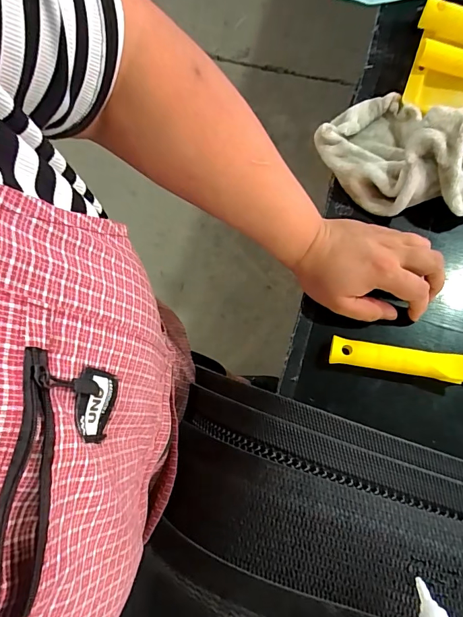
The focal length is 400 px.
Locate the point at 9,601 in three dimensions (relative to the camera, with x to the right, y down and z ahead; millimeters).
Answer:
(-93, 125, 166)

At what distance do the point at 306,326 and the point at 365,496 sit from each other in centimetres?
16.9

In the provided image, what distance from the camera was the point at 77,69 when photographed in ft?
0.858

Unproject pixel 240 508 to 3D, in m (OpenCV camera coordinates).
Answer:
(0.009, 0.178, 0.336)

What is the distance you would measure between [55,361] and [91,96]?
17.0cm

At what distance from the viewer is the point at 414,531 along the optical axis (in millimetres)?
312

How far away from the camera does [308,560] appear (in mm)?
312

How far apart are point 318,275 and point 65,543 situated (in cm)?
28.4

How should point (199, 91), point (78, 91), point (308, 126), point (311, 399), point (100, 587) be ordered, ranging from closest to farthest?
point (100, 587), point (78, 91), point (199, 91), point (311, 399), point (308, 126)

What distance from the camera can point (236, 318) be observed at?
1313 mm

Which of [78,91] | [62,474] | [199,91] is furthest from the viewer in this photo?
[199,91]

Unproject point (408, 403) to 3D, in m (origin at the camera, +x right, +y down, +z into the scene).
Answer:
(0.173, 0.093, 0.364)

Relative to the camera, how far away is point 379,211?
1.345 ft

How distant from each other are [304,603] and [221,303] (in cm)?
106.6

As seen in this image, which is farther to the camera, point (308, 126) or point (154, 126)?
point (308, 126)

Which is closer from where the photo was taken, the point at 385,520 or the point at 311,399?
the point at 385,520

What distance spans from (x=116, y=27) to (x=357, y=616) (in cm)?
44.6

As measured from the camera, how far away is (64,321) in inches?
7.63

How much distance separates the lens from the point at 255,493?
336 mm

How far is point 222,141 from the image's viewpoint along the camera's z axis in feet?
1.012

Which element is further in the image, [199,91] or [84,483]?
[199,91]

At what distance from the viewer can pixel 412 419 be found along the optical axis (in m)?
0.359

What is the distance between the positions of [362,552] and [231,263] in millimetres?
1111
